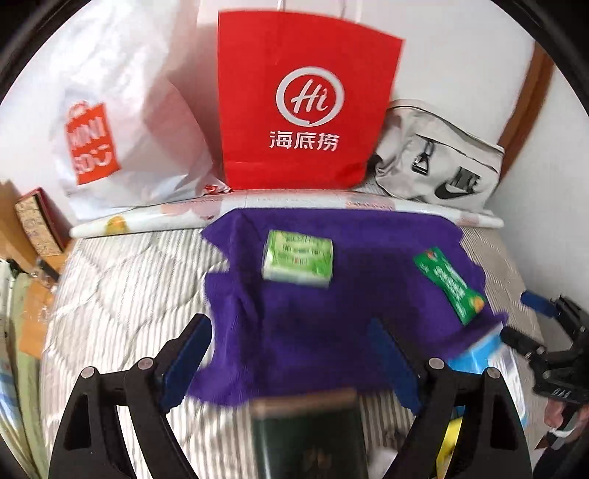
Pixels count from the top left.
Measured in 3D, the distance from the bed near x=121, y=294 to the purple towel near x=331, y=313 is 0.250 m.
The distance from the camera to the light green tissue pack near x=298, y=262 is 0.236 m.
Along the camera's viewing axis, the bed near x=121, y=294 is 0.216 m out.
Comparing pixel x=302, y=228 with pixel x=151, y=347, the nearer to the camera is pixel x=151, y=347.
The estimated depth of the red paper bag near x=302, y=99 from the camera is 0.230 m.
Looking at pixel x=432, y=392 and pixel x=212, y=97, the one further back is pixel x=212, y=97.
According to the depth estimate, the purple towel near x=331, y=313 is 0.232 m from the camera.
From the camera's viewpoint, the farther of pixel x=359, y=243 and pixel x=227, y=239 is pixel x=359, y=243.
